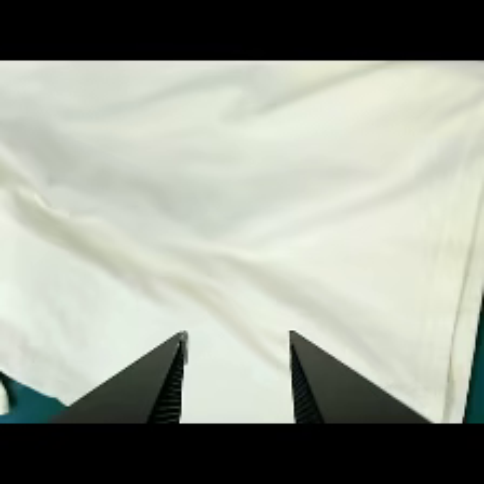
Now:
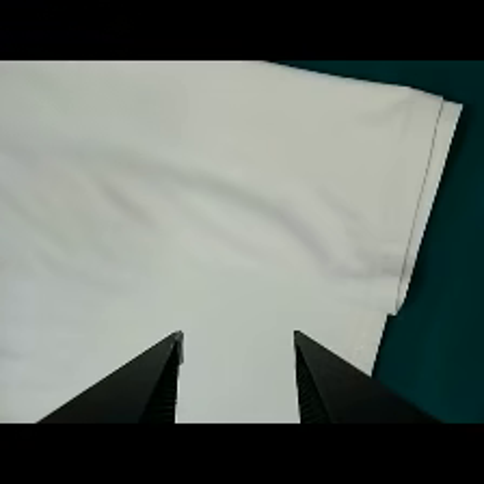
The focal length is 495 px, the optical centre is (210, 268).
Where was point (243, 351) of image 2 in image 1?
hidden
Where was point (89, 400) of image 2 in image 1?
on the gripper
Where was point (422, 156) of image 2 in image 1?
out of view
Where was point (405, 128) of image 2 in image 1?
out of view
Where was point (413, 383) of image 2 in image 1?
out of view
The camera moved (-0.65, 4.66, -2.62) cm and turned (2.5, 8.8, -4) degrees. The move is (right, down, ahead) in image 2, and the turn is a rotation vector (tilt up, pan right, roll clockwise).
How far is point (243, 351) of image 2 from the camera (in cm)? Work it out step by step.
Same point in image 1: hidden, so can't triangulate
Depth by eye ≈ 39.2 cm
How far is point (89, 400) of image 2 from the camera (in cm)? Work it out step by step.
Same point in image 1: it moves with the camera, so can't triangulate
Depth by eye ≈ 11.3 cm
